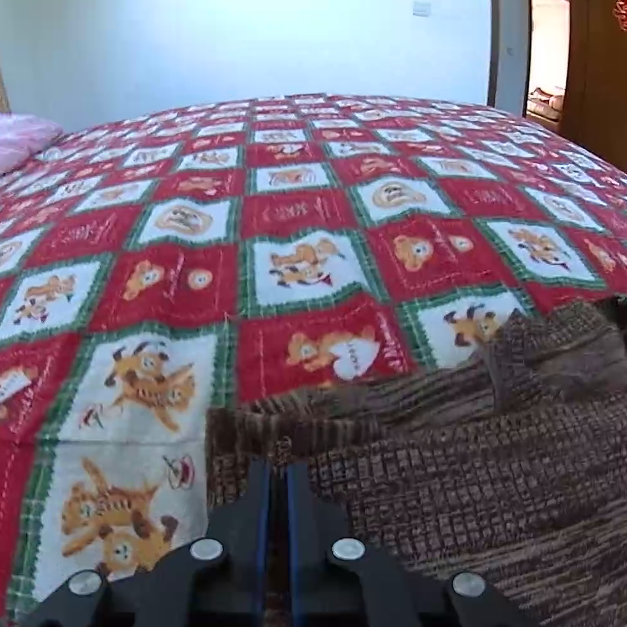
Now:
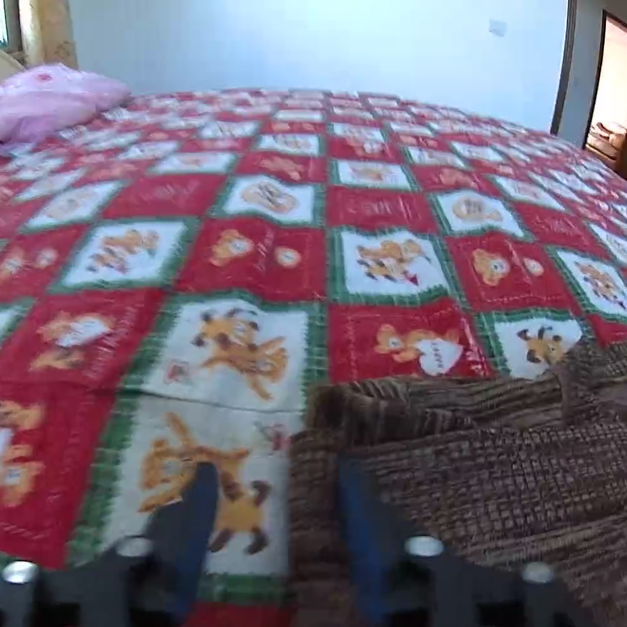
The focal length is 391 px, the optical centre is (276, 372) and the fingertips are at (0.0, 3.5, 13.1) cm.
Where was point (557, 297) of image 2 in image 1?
[488, 271]
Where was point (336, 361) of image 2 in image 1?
[245, 381]
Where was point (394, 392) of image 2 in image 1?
[295, 406]
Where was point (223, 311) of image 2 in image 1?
[133, 346]
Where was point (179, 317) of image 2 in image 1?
[93, 359]
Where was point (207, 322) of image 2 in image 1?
[117, 361]
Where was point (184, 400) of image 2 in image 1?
[97, 442]
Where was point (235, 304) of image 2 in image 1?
[144, 337]
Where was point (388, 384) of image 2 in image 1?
[289, 398]
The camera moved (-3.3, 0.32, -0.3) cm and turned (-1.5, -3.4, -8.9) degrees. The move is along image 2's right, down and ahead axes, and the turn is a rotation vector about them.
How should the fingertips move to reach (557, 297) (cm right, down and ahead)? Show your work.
Match in image 1: (488, 271)
Lens distortion: too large to triangulate
Estimated depth: about 21.3 cm
Right of the camera: about 19.2 cm
Down from the camera: about -5.1 cm
From the fingertips = (right, down, depth) - fingertips = (19.2, -5.1, 21.3) - (0.0, 3.5, 13.1) = (19.2, -8.6, 8.2) cm
Between the fingers? no
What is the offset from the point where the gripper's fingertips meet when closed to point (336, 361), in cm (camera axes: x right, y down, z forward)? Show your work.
Match in image 1: (245, 381)
Lens distortion: small
Corrected for the turn = (245, 381) rotated by (1.5, 3.4, 8.9) degrees = (268, 368)
Disparity in x = 268 - 336 = -68 px
Pixels from centre = 268 - 276 = -8 px
Depth = (focal length * move right - pixels from centre * move ahead) / disparity = (391 * (-3.3) - (-8) * (-0.3)) / (-68) = (-1290.3 - 2.4) / (-68) = -1292.7 / (-68) = 19.0 cm
Right of the camera = (x - centre x) * depth / focal length = (336 - 276) * 19.0 / 391 = 2.9 cm
Down from the camera = (y - centre y) * depth / focal length = (361 - 372) * 19.0 / 391 = -0.5 cm
From the fingertips = (right, down, depth) - fingertips = (2.9, -0.5, 19.0) - (0.0, 3.5, 13.1) = (2.9, -4.0, 5.9) cm
Between the fingers? no
